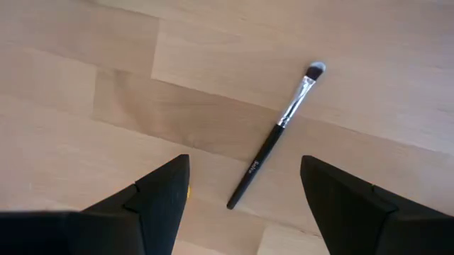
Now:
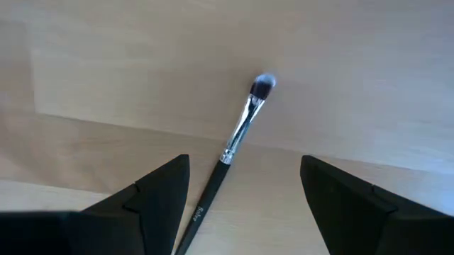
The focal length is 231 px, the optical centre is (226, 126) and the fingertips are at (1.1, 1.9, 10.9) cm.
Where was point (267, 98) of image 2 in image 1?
[318, 79]
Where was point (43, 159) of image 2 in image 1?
[146, 113]
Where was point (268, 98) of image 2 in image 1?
[319, 79]
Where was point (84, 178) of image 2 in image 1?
[172, 131]
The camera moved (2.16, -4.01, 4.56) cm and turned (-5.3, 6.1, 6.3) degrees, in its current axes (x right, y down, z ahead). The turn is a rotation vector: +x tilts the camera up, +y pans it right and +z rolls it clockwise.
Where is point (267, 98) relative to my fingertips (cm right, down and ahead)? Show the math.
Match in image 1: (318, 79)
Lens distortion: small
Without the rotation = (318, 79) rotated by (5.3, -6.1, -6.3) degrees = (286, 50)
Parallax in y = 50 - 98 = -48 px
Pixels from centre = 50 - 126 = -76 px
Depth = (focal length · move down - pixels from centre · move ahead) / parallax = (231 · (-4.01) - (-76) · 4.56) / (-48) = (-926.31 - (-346.56)) / (-48) = -579.75 / (-48) = 12.1 cm
Right of the camera = (x - centre x) · depth / focal length = (267 - 226) · 12.1 / 231 = 2.1 cm
Down from the camera = (y - centre y) · depth / focal length = (98 - 126) · 12.1 / 231 = -1.5 cm
Offset = (right, down, depth) - fingertips = (2.1, -1.5, 12.1) - (1.1, 1.9, 10.9) = (1.0, -3.4, 1.2) cm
Would the fingertips close on that exact spot? no
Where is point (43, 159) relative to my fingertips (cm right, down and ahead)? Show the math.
Match in image 1: (146, 113)
Lens distortion: small
Without the rotation = (146, 113) rotated by (5.3, -6.1, -6.3) degrees = (114, 101)
Parallax in x = 114 - 43 = 71 px
Pixels from centre = 114 - 226 = -112 px
Depth = (focal length · move right - pixels from centre · move ahead) / parallax = (231 · 2.16 - (-112) · 4.56) / 71 = (498.96 - (-510.72)) / 71 = 1009.68 / 71 = 14.2 cm
Right of the camera = (x - centre x) · depth / focal length = (43 - 226) · 14.2 / 231 = -11.2 cm
Down from the camera = (y - centre y) · depth / focal length = (159 - 126) · 14.2 / 231 = 2.0 cm
Offset = (right, down, depth) - fingertips = (-11.2, 2.0, 14.2) - (1.1, 1.9, 10.9) = (-12.3, 0.1, 3.3) cm
Would the fingertips close on that exact spot? no
